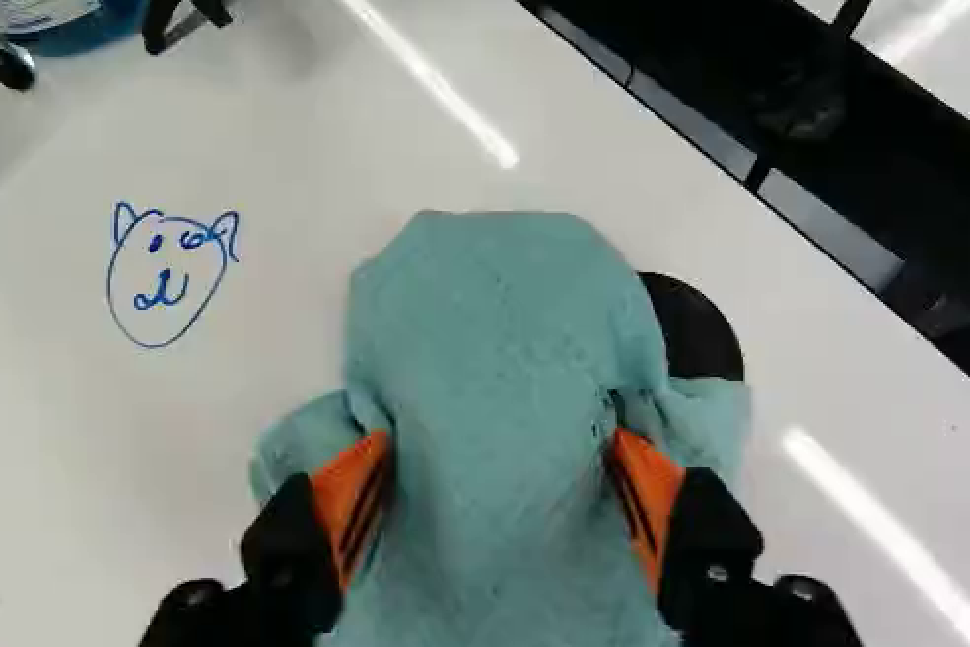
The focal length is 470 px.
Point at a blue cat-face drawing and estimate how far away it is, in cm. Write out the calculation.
Position in the image: (168, 281)
Opposite edges: (166, 345), (176, 215)
Span in the image = √((176 - 166)² + (345 - 215)²) = 130 px
True span ≈ 7.5 cm
Distance from the camera = focal length · true span / span in the image = 470 · 7.5 / 130 = 27.1 cm
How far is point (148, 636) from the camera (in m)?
0.105
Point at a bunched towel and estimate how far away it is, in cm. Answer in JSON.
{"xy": [501, 332], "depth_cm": 18.3}
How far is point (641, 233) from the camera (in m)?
0.223
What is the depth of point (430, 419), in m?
0.182
